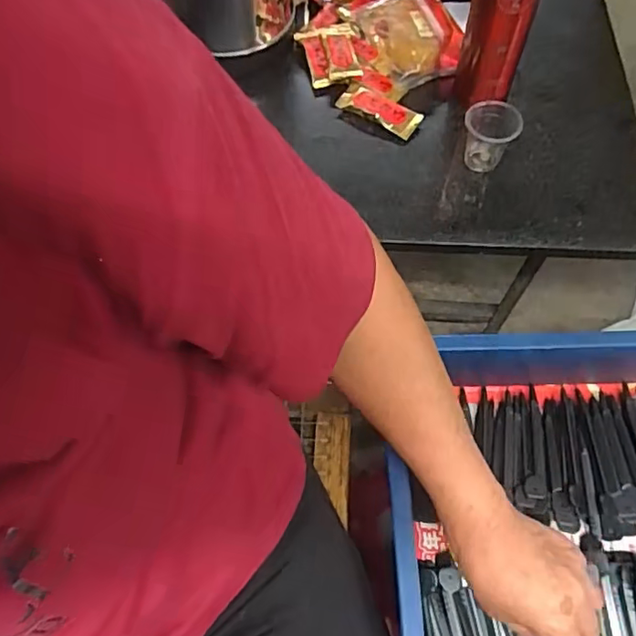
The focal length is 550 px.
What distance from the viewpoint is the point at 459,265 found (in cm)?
108.3

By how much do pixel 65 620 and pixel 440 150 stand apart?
517mm

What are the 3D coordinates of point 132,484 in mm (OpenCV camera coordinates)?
(-81, 72, 237)

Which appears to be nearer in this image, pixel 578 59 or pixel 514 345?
pixel 514 345

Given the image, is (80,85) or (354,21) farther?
(354,21)

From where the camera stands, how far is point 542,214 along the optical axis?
1.761 feet

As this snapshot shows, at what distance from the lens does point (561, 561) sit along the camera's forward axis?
1.158 ft

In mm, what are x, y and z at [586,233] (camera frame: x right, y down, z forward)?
(251, -79, 526)

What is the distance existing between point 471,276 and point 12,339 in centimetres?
100.6

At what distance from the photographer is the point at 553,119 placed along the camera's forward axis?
1.980ft

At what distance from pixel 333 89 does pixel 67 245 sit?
52.1 centimetres

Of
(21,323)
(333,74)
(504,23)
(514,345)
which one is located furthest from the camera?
(333,74)

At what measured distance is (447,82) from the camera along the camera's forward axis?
613mm

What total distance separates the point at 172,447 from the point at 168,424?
0.054 ft

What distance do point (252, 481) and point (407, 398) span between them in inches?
4.39

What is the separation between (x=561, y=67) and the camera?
64.0 cm

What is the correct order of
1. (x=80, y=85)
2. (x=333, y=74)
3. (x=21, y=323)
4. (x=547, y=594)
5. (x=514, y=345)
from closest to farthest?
(x=80, y=85) → (x=21, y=323) → (x=547, y=594) → (x=514, y=345) → (x=333, y=74)

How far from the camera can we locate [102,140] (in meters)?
0.15

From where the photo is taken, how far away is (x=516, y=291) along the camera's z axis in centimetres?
83.3

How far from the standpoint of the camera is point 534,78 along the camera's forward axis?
2.084 ft

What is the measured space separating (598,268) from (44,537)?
1.11 meters

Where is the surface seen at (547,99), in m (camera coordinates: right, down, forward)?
(0.250, -0.238, 0.617)

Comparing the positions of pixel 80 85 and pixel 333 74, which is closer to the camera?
pixel 80 85
